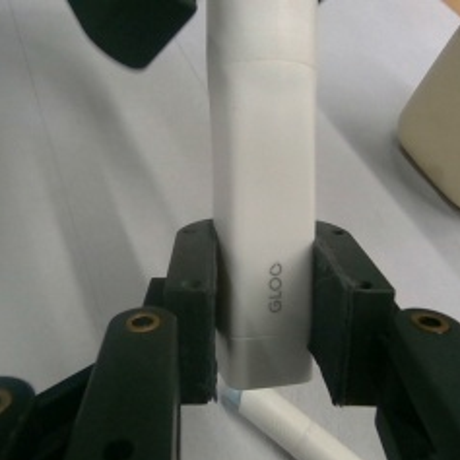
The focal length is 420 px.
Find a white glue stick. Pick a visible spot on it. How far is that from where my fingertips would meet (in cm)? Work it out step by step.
Where the fingertips would meet: pixel (255, 257), depth ≈ 11.2 cm
White glue stick: pixel (264, 146), depth ≈ 7.8 cm
Ahead = object depth - fingertip depth = 7.8 - 11.2 = -3.4 cm
Right of the fingertips ≈ -0.1 cm
Down from the fingertips ≈ -2.2 cm
Distance = √(ahead² + right² + down²) = √((-3.4)² + (-0.1)² + (-2.2)²) = 4.1 cm
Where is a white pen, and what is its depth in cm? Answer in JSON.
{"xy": [286, 431], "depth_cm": 13.6}
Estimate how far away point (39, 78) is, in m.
0.219
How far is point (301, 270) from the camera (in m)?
0.082
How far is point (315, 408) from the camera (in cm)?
15.2
